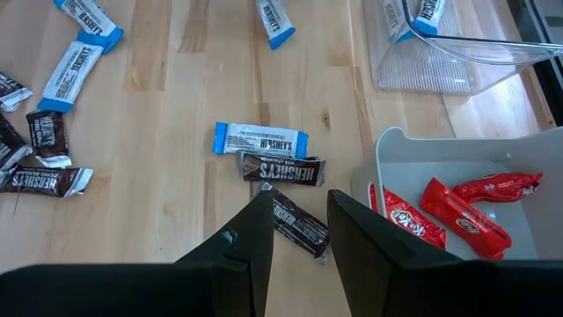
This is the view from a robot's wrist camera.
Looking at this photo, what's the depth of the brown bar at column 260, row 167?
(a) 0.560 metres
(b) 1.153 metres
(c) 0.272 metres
c
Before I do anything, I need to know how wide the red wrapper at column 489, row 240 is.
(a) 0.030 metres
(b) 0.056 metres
a
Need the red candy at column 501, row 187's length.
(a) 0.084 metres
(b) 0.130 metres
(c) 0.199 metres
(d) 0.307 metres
a
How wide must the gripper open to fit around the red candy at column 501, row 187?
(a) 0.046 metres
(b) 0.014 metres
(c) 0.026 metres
c
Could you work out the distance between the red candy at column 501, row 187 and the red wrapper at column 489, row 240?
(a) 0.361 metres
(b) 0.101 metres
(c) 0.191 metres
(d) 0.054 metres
d
